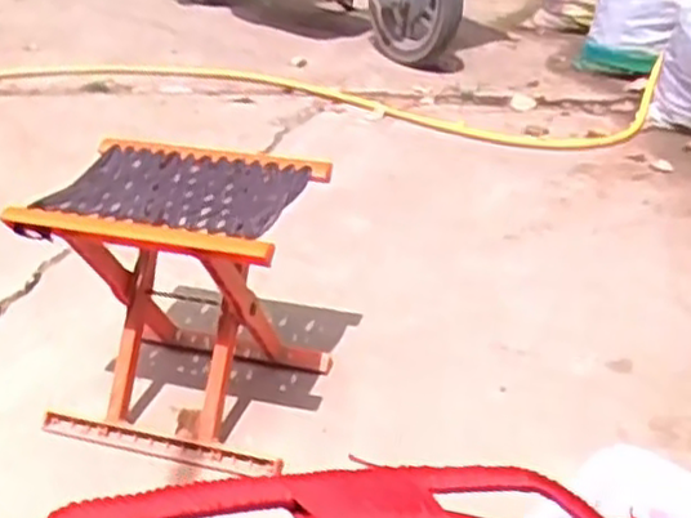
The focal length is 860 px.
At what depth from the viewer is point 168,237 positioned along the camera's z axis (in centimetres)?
95.8

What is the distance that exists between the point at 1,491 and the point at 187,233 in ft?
1.415

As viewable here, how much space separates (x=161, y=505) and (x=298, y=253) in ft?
4.141

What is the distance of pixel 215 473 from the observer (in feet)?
3.584

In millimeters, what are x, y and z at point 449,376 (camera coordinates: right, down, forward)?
(150, 171, 1259)

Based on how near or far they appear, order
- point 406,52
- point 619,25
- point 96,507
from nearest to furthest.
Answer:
point 96,507, point 619,25, point 406,52

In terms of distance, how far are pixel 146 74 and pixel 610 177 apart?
4.599 feet

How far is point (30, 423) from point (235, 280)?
0.376 metres

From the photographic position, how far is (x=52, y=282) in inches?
59.94

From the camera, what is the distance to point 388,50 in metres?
2.822

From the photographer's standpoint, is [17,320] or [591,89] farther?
[591,89]

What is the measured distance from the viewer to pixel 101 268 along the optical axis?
1.081 m

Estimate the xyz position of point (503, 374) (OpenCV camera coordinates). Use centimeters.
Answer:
(23.1, 16.9, 127.5)

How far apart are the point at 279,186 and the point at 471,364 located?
428 mm

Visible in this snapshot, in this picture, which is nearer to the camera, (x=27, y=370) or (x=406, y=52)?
(x=27, y=370)

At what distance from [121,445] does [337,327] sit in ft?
1.358

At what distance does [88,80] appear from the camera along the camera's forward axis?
2576 mm

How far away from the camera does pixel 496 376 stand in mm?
1272

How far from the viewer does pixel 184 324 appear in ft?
4.560

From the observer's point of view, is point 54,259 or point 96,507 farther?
point 54,259

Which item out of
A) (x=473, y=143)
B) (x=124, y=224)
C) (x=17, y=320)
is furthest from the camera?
(x=473, y=143)

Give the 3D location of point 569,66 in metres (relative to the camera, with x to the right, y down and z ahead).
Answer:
(0.673, -0.581, 2.631)

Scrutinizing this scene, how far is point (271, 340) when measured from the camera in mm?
1219
